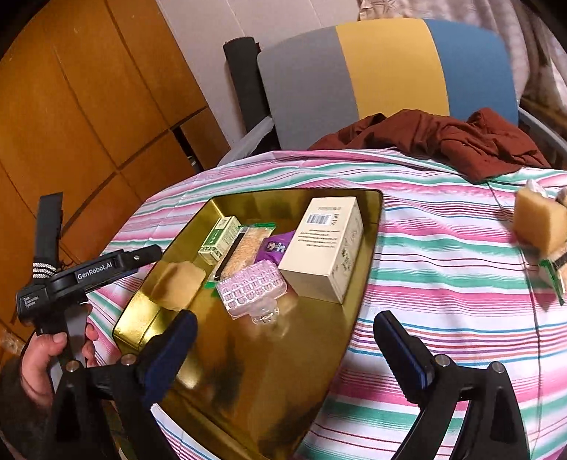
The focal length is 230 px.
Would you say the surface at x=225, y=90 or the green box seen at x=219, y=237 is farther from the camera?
surface at x=225, y=90
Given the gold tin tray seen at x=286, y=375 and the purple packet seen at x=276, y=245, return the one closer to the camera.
gold tin tray
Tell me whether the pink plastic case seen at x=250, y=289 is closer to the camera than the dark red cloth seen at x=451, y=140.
Yes
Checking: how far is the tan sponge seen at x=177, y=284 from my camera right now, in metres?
0.268
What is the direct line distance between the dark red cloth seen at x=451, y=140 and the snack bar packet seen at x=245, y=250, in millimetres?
353
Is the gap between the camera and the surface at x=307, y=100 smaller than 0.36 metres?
No
